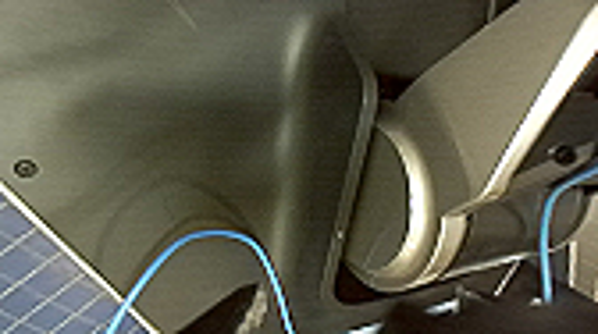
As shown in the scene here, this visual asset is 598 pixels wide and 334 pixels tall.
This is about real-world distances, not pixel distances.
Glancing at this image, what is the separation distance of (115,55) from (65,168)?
64 millimetres

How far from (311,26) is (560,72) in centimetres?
13.0

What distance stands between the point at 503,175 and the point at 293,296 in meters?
0.17

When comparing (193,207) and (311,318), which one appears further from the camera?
(311,318)

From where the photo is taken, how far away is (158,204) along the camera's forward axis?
190 millimetres

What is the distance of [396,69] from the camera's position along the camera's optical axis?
11.13 inches

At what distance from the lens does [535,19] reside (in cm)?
13.1

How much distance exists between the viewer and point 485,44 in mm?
148

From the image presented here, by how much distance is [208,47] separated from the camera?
0.18m

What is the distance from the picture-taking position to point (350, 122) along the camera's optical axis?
0.631 ft

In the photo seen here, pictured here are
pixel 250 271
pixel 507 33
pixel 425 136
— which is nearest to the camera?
pixel 507 33

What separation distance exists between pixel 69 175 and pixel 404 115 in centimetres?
18.7

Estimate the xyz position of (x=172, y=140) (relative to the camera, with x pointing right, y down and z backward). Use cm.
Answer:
(-7.0, -2.1, -18.4)

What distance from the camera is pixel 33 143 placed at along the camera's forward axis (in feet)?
0.51

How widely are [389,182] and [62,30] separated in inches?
7.30

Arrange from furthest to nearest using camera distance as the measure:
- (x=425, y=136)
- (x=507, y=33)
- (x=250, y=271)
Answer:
(x=250, y=271) > (x=425, y=136) > (x=507, y=33)

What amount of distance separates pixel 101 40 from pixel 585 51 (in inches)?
8.32

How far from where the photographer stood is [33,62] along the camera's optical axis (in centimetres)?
14.7

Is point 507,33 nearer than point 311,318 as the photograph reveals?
Yes

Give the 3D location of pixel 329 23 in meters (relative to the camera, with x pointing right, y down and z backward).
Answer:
(0.021, -0.094, -0.196)

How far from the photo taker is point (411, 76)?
0.953 ft

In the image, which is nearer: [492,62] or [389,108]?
[492,62]

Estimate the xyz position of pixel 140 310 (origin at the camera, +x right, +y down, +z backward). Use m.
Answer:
(-0.097, 0.085, -0.200)
